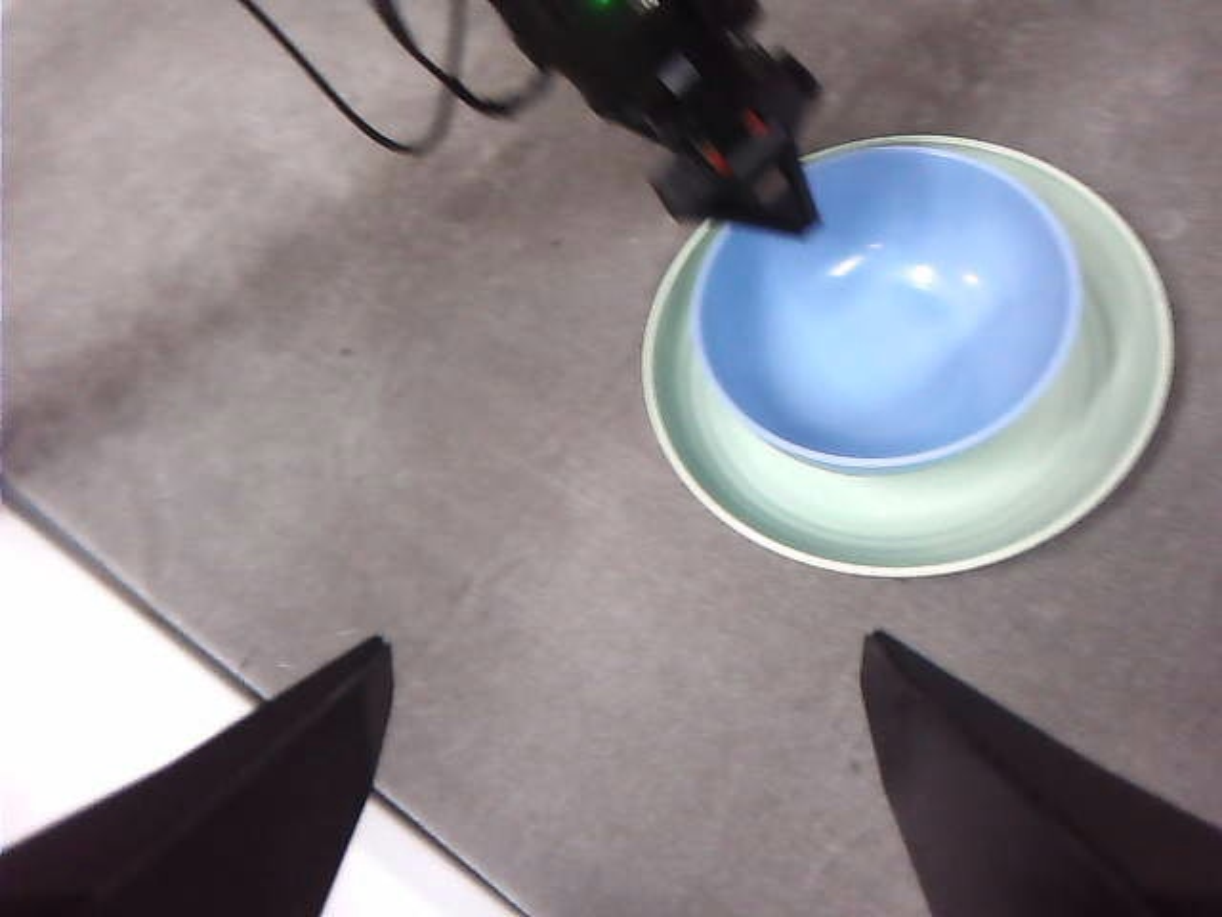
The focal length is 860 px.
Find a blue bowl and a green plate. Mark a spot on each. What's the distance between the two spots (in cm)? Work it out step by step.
Blue bowl: pixel (881, 339), depth ≈ 37.3 cm
Green plate: pixel (969, 511), depth ≈ 33.2 cm
Offset in the image plane ≈ 7.5 cm
Depth offset = 37.3 - 33.2 = 4.1 cm
Total distance = √(offset in the image plane² + depth offset²) = √(7.5² + 4.1²) = 8.5 cm
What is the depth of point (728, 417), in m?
0.376
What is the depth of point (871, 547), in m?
0.333
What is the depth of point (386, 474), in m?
0.413
